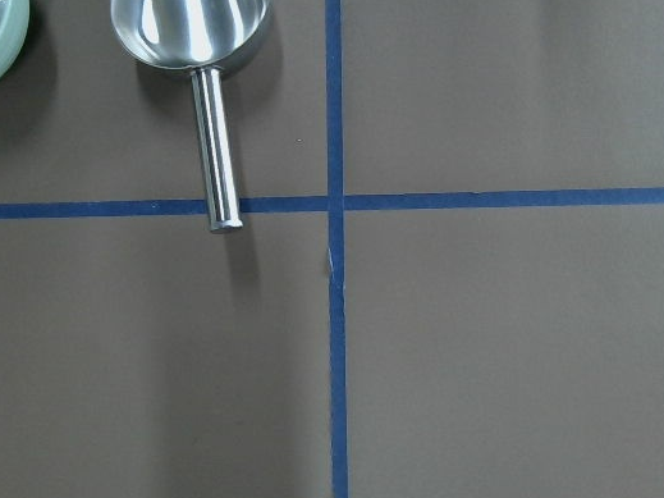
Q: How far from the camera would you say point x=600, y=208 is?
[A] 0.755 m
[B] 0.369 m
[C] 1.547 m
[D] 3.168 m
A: [B] 0.369 m
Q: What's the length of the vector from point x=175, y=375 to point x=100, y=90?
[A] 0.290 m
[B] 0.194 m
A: [B] 0.194 m
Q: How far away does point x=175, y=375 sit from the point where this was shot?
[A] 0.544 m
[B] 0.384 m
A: [B] 0.384 m
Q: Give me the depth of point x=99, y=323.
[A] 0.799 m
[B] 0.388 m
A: [B] 0.388 m
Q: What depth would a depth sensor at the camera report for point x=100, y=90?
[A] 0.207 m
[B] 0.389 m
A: [B] 0.389 m
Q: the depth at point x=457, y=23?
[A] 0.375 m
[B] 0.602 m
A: [A] 0.375 m
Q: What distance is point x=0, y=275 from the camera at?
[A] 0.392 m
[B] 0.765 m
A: [A] 0.392 m
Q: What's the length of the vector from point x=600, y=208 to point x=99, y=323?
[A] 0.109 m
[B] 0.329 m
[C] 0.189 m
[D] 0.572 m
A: [B] 0.329 m
